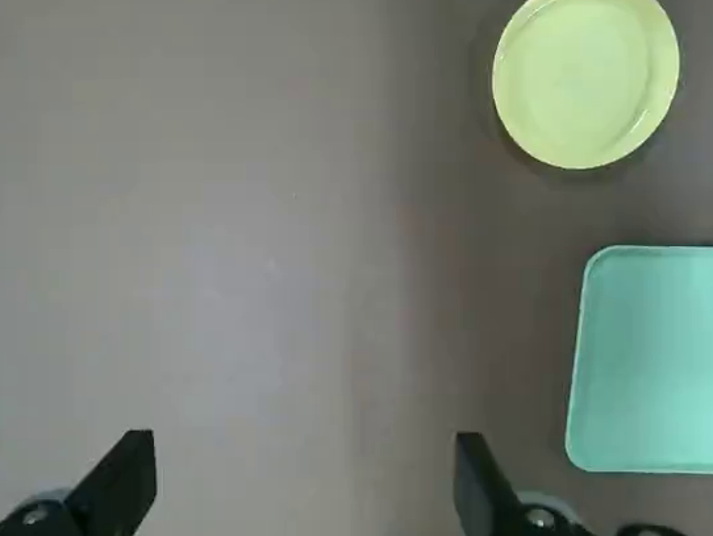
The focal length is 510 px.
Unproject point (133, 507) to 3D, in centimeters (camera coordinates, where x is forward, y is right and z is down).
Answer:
(12.4, -5.6, 6.0)

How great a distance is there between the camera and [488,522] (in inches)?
4.22

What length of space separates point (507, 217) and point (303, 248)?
0.22 metres

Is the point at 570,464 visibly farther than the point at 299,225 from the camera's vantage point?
Yes

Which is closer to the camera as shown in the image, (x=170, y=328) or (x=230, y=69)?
(x=230, y=69)

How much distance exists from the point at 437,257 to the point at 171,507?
0.44 m

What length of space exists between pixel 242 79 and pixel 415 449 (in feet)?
1.51

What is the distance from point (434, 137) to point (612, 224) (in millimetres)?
216

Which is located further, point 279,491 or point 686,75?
point 279,491

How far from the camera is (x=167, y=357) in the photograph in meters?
0.58

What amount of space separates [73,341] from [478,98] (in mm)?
526

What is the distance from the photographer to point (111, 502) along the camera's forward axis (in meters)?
0.11

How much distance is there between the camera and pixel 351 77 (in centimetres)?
53.3

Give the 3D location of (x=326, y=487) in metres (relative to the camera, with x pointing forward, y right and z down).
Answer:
(0.611, -0.036, 0.266)

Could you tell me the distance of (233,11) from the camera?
519mm

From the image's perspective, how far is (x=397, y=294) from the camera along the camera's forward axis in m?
0.57

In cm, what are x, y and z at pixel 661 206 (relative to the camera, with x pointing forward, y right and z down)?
(56.2, 32.8, -6.7)

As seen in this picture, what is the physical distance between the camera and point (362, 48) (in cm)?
52.8

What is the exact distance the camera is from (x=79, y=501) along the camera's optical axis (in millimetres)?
104

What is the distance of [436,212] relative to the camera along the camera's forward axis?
0.56 m

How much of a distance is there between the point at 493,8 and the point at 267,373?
459 millimetres
